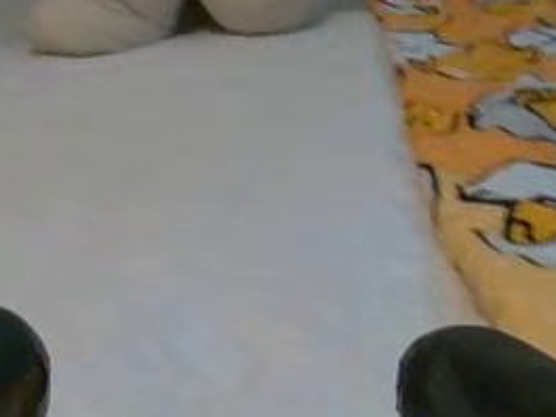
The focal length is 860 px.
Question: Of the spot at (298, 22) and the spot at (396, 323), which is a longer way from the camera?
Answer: The spot at (298, 22)

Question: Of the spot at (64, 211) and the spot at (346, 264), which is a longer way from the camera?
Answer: The spot at (64, 211)

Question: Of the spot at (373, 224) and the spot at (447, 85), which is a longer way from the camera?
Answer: The spot at (447, 85)

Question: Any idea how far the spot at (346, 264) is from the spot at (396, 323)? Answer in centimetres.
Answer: Roughly 8.2 cm

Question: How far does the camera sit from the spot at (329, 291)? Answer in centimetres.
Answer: Roughly 55.4 cm

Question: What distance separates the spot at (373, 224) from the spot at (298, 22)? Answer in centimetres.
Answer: Roughly 70.0 cm

